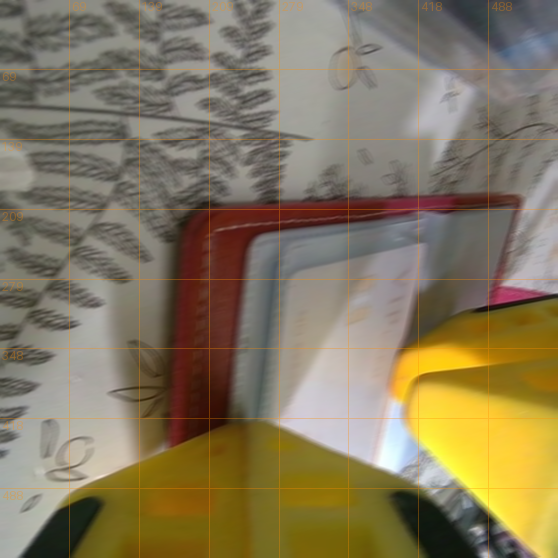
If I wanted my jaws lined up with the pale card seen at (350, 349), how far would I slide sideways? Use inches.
right: 1.0 inches
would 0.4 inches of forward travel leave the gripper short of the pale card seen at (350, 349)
yes
